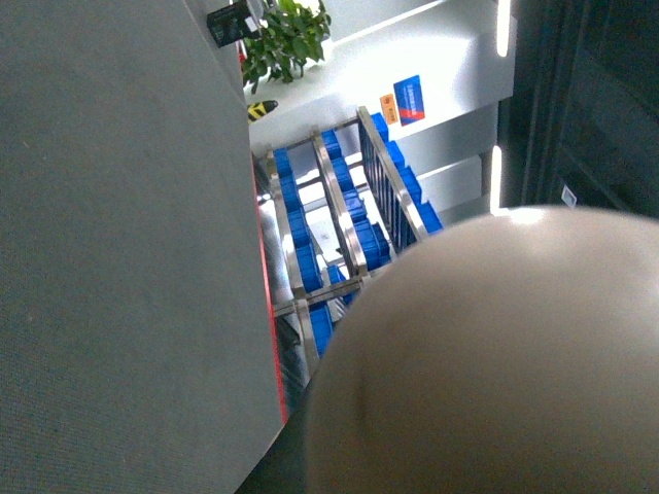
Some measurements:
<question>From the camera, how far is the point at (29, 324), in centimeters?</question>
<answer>Approx. 27.5cm.</answer>
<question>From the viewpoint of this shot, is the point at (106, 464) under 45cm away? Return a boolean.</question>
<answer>True</answer>
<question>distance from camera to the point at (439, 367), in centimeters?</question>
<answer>Approx. 8.0cm.</answer>
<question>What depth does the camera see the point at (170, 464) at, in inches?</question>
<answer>Approx. 14.4in.</answer>
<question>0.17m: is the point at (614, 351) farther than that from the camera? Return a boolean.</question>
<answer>False</answer>
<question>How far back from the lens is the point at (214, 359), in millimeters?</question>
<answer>Approx. 524mm.</answer>
